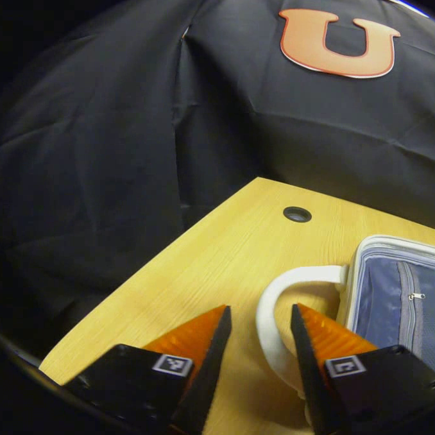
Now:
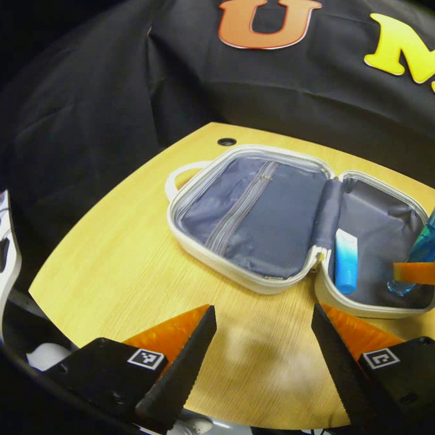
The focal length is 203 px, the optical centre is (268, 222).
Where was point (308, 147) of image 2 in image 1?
[395, 222]
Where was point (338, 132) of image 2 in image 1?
[427, 200]
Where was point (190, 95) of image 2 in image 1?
[232, 133]
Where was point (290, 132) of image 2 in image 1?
[371, 199]
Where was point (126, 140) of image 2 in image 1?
[133, 186]
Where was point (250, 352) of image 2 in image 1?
out of view
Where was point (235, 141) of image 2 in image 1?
[308, 213]
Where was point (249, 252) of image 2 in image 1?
out of view
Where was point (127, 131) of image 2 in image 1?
[136, 173]
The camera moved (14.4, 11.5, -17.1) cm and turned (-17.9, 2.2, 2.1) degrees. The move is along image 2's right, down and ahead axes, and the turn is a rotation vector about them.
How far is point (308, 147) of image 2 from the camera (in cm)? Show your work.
Same point in image 1: (395, 222)
Lens distortion: too large to triangulate
Estimated depth: about 54.1 cm
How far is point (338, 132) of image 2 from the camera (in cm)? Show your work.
Same point in image 1: (427, 200)
Lens distortion: too large to triangulate
Estimated depth: about 50.8 cm
